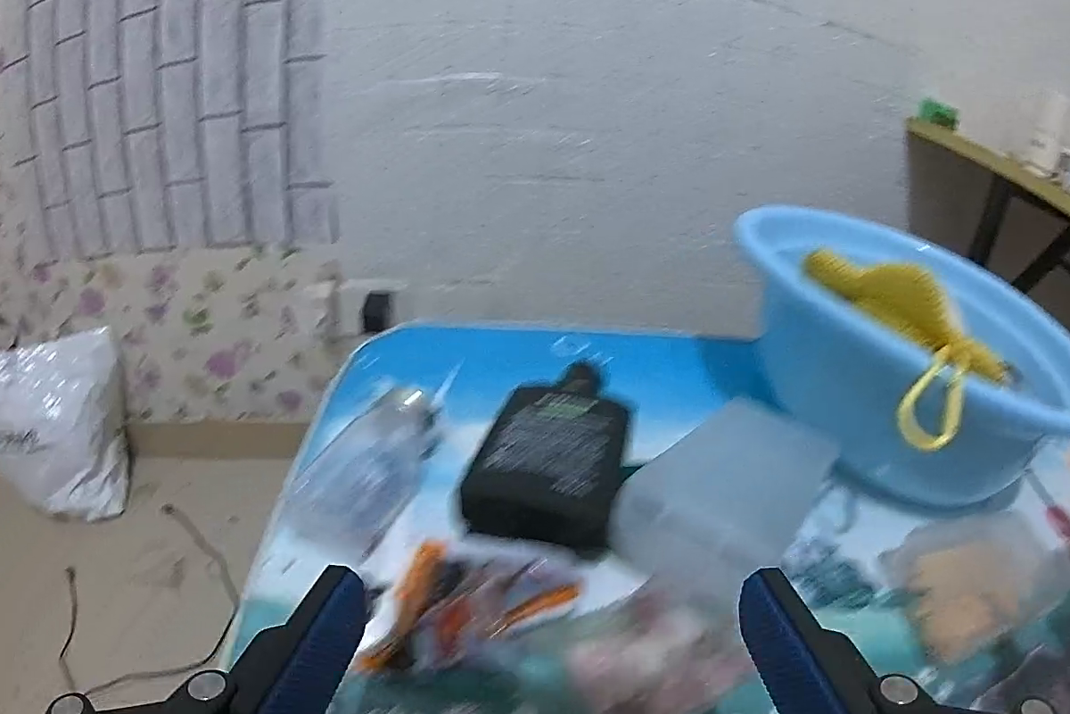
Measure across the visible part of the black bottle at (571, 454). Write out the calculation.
Real span ≈ 5.6 cm
Edge pixels: (485, 438), (620, 464)
Apparent span = √((620 − 485)² + (464 − 438)²) = 137 px
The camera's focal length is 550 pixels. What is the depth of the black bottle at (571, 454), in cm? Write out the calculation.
Distance = focal length × real span ÷ apparent span = 550 × 5.6 ÷ 137 = 22.5 cm
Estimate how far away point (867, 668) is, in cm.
7.1
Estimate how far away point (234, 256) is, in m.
0.731
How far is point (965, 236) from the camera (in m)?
0.782
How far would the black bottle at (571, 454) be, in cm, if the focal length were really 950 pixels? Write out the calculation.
Distance = focal length × real span ÷ apparent span = 950 × 5.6 ÷ 137 = 38.8 cm
